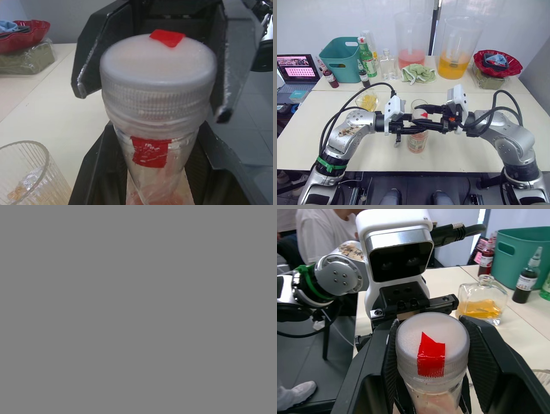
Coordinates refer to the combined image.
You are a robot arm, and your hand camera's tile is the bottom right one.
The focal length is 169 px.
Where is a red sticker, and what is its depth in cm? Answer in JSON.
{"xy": [430, 359], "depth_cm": 6.9}
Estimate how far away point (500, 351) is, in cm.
6.3
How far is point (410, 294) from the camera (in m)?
0.126
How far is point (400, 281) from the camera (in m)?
0.130
